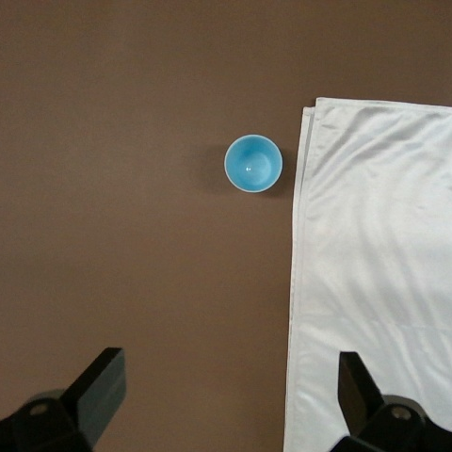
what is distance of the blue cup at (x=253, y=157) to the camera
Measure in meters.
0.554 m
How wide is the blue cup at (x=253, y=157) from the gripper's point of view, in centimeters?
8.2 cm
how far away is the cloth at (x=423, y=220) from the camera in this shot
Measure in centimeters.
56.7 cm
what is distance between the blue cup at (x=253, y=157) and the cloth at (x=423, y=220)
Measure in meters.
0.281 m
